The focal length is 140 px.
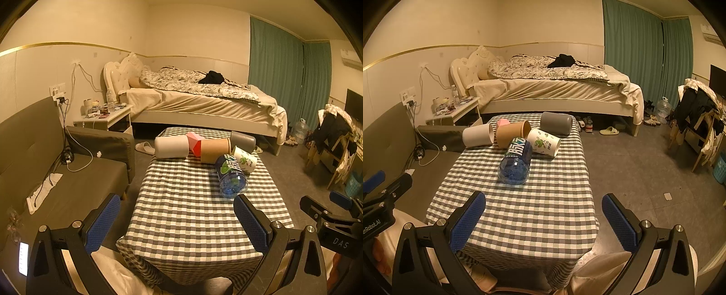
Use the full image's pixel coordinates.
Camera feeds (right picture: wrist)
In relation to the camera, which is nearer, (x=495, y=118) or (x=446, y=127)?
(x=495, y=118)

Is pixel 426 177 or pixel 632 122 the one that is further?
pixel 632 122

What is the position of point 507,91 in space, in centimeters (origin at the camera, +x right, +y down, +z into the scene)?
(-37.4, -62.5, 130.2)

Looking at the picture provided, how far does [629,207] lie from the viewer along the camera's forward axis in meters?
0.756

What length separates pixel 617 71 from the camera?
5.163 ft

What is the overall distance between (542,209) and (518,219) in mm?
51

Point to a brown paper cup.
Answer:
[511,135]

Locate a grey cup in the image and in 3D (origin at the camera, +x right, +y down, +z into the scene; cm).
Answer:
(556,124), at (3.9, -9.4, 45.8)

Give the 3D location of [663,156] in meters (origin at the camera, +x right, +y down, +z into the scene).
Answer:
(1.316, 0.044, 1.129)

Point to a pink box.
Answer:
[503, 123]

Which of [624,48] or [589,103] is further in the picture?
[624,48]

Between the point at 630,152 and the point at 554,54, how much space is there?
7.293 feet

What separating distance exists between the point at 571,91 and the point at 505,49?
2037 millimetres

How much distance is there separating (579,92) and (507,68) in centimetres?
92.5

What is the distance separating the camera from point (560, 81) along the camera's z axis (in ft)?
3.975

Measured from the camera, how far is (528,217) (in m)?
0.250

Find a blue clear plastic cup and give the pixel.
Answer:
[515, 163]

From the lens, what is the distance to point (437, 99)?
92.6 cm

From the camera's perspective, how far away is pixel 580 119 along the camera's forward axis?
1.486 metres

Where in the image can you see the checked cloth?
[526,215]

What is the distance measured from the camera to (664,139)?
4.585 ft

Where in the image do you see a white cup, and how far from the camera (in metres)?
[477,136], 0.412 metres

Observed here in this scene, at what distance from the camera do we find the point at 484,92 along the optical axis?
1314 millimetres
